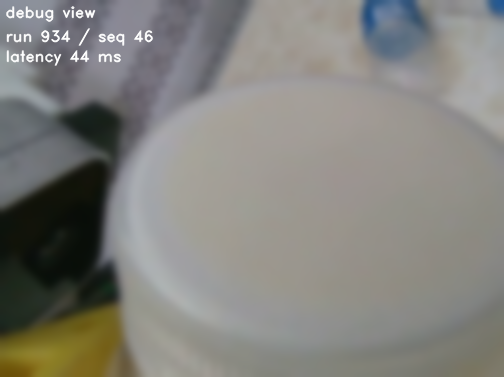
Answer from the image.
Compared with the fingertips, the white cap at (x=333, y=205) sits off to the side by 0.002 metres to the right.
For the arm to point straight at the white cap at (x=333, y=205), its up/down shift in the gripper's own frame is 0.035 metres up.
